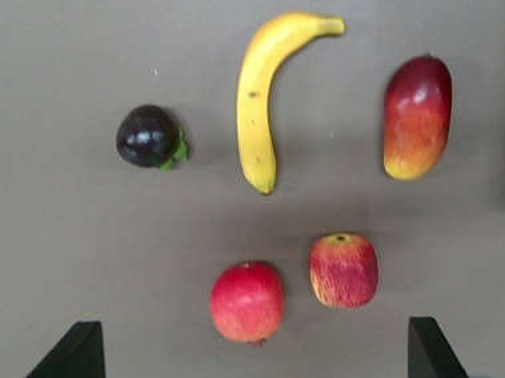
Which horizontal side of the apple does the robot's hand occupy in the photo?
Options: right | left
left
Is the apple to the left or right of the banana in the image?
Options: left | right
right
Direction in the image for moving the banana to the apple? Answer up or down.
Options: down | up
down
